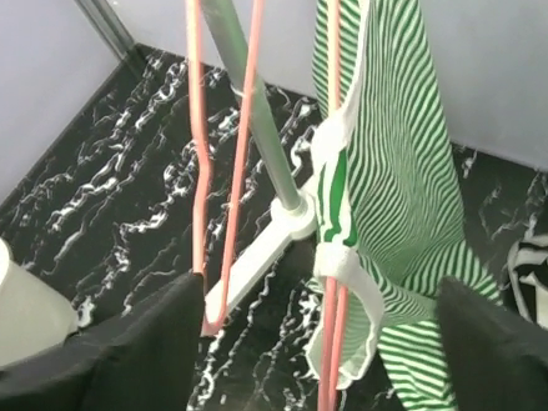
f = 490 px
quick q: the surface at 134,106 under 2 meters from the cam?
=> Yes
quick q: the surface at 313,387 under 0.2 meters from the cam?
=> No
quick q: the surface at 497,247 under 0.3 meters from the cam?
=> No
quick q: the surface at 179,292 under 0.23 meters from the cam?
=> Yes
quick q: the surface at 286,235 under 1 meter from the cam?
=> Yes
